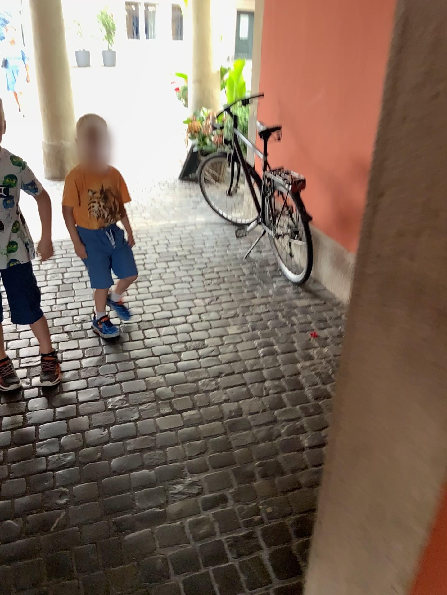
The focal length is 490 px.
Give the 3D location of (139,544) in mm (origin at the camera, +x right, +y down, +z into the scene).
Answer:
(-270, 825, 1610)

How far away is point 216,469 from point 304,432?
436 millimetres

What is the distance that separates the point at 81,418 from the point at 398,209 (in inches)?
75.6

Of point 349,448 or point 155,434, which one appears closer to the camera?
point 349,448

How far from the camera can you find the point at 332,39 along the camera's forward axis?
2949 mm

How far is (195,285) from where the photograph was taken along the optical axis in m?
3.34

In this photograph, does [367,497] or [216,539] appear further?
[216,539]

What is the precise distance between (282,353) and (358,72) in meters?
1.63

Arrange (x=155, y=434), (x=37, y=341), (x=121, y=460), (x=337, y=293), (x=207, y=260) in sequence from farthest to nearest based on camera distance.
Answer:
1. (x=207, y=260)
2. (x=337, y=293)
3. (x=37, y=341)
4. (x=155, y=434)
5. (x=121, y=460)

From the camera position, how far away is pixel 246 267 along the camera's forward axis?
3611 millimetres

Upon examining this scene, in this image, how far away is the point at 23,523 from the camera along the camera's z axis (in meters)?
1.67

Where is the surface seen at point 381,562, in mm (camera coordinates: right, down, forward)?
(193, 329, 598)

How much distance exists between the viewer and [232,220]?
4367 millimetres

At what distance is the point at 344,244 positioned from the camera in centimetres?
324

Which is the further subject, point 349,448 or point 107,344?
point 107,344

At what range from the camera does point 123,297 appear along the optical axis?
298 centimetres

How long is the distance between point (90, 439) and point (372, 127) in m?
2.12

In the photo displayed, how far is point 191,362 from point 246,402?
412 millimetres

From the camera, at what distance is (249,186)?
3615mm

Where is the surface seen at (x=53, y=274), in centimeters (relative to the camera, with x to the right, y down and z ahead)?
(-118, -12, 346)

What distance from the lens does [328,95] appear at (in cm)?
307

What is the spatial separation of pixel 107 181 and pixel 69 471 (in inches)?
52.9

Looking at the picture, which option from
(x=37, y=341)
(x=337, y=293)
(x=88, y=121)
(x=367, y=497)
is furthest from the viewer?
(x=337, y=293)
